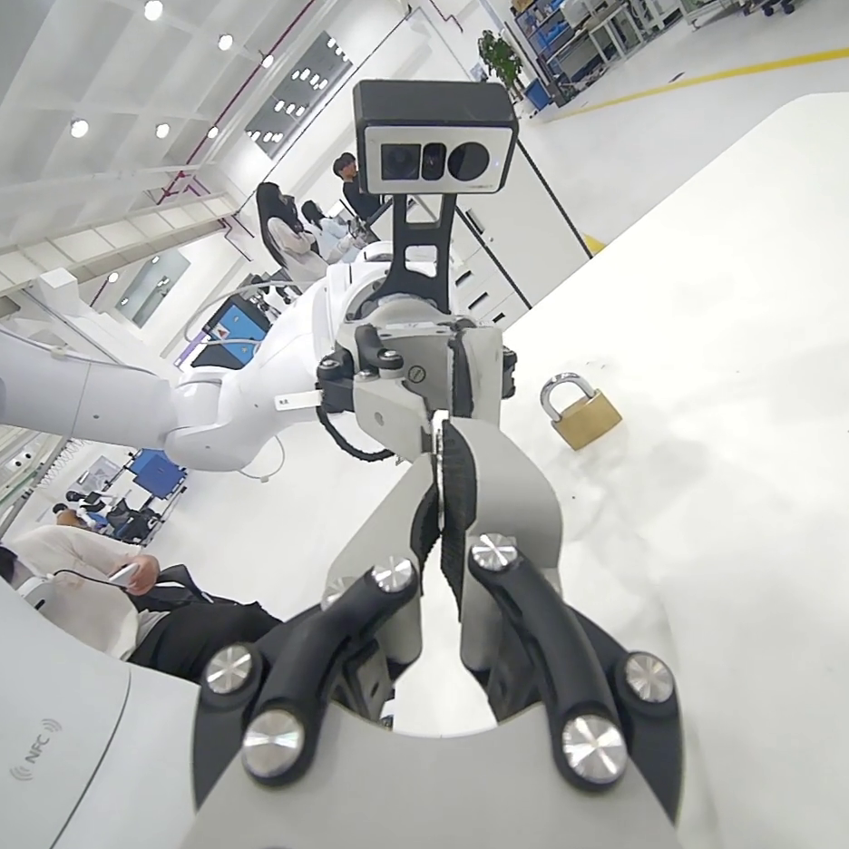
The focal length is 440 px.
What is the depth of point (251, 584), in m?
2.501
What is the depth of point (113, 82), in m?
4.012
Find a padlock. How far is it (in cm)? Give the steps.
Pixel: (583, 412)
Endpoints: (553, 427), (598, 389)
Apparent size = sqrt((598 - 553)^2 + (427 - 389)^2) = 59 px
Real size ≈ 4.3 cm
Depth = focal length * real size / apparent size = 440 * 4.3 / 59 = 32.1 cm
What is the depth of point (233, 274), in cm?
576.7
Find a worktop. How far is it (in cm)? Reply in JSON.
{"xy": [785, 354], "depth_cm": 26.4}
